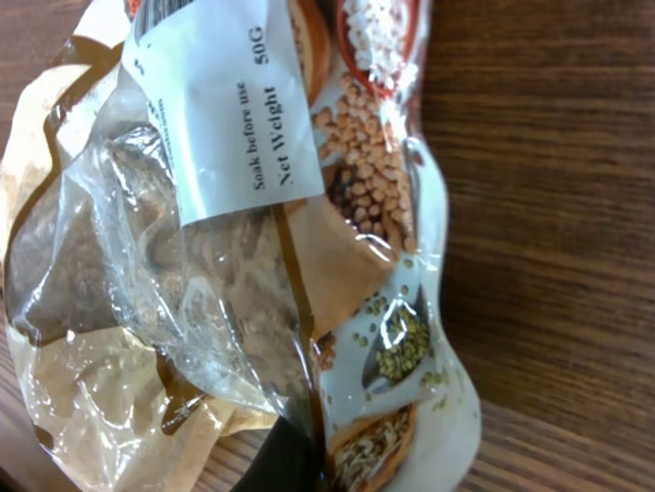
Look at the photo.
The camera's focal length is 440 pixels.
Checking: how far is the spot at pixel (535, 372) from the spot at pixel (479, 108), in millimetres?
About 52 millimetres

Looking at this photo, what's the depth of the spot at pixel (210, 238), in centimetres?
About 7.4 centimetres

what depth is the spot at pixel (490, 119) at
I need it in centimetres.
About 7.7 centimetres

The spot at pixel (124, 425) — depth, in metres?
About 0.120 metres

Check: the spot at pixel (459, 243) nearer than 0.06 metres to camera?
No

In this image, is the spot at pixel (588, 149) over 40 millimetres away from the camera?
Yes

